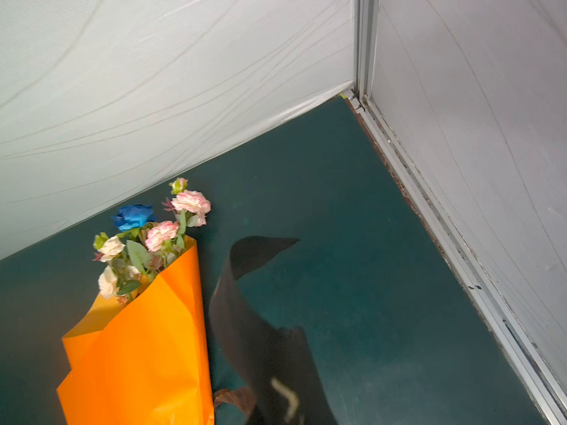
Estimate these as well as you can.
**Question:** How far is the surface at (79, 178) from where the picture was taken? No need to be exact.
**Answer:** It's roughly 52 centimetres from the lens.

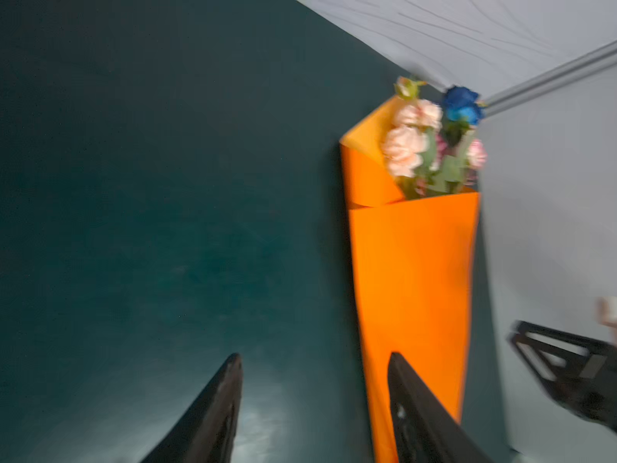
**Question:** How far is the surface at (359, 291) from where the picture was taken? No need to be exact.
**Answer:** It's roughly 30 centimetres from the lens.

